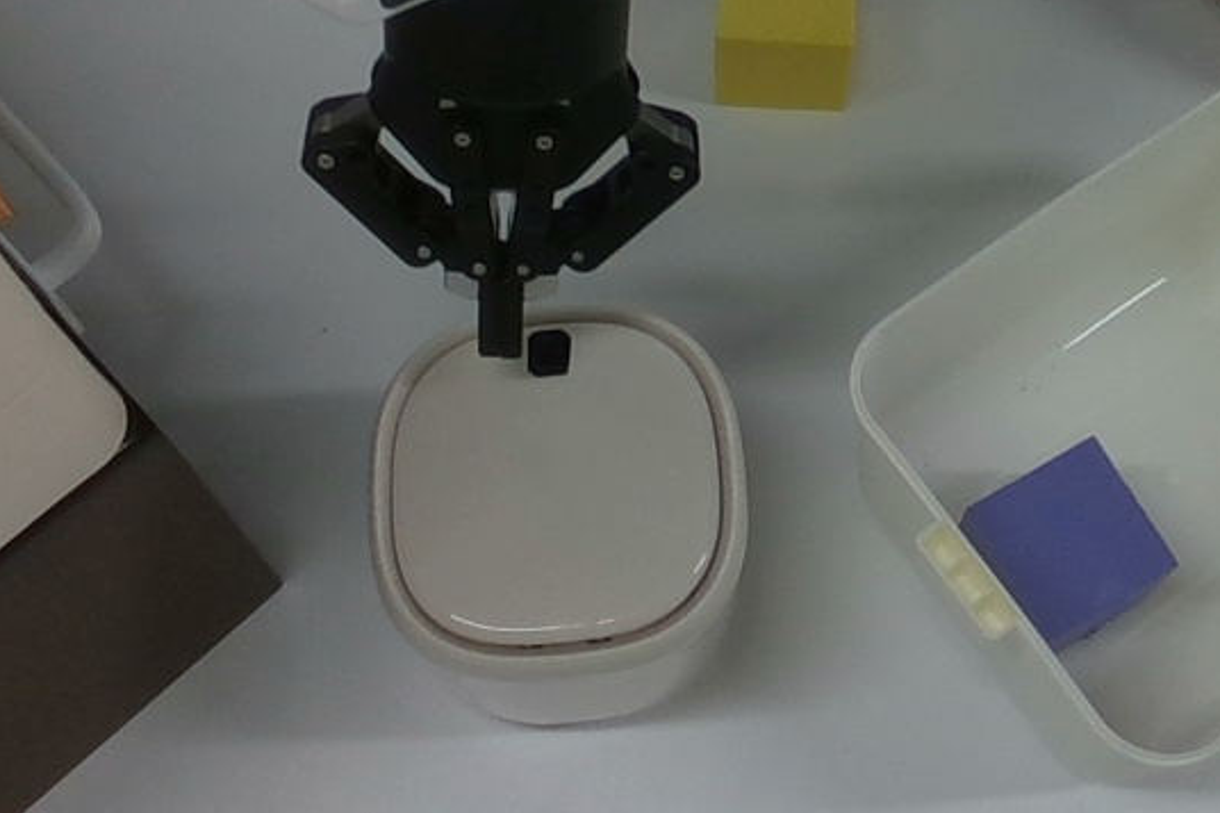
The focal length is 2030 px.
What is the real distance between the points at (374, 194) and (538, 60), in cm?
9.3
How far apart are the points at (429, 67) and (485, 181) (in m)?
0.064
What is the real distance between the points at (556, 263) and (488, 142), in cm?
5.9
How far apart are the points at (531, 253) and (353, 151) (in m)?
0.067
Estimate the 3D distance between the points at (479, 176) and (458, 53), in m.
0.064
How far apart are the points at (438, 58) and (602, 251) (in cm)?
10.6
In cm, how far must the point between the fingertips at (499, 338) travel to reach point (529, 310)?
2.3
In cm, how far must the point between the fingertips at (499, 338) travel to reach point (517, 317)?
2.4
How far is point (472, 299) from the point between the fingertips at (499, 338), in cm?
2.7
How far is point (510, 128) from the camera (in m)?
0.634
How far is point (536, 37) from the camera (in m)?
0.583
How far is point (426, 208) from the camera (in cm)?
67.3
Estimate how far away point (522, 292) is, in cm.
68.4
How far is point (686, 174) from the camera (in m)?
0.648
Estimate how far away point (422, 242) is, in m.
0.660
